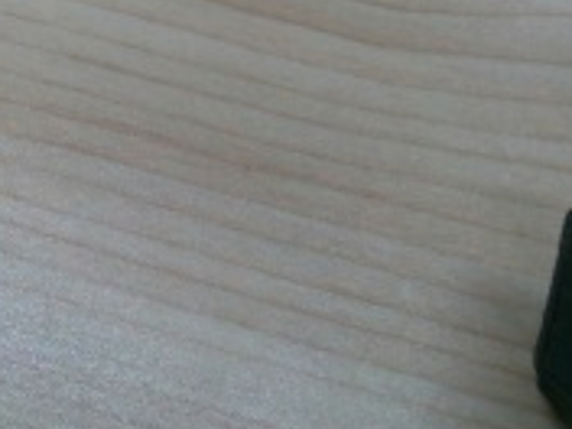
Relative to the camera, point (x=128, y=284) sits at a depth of 10 cm.
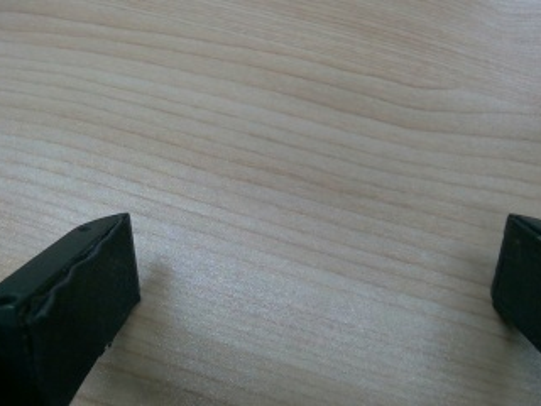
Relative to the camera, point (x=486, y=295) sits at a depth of 9 cm.
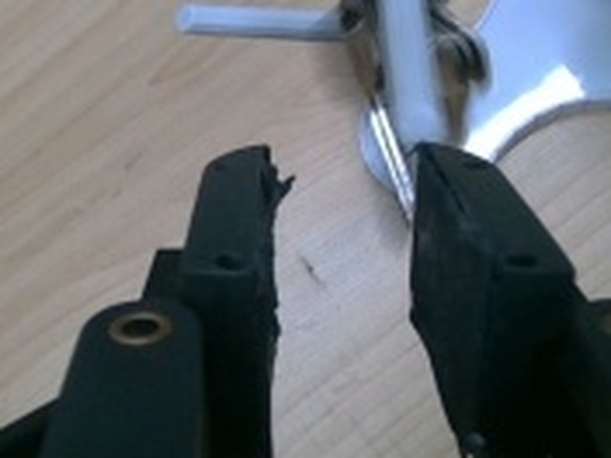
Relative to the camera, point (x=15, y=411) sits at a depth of 35 cm.
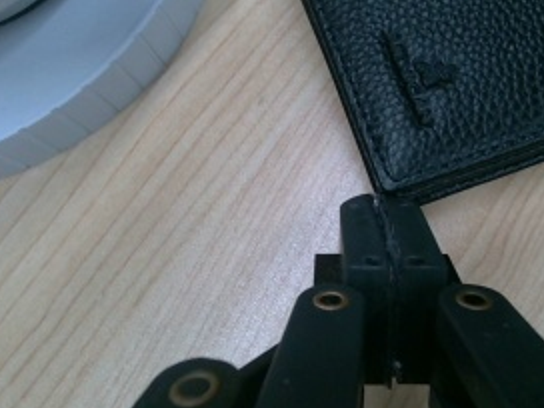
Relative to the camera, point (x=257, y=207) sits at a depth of 12 cm.
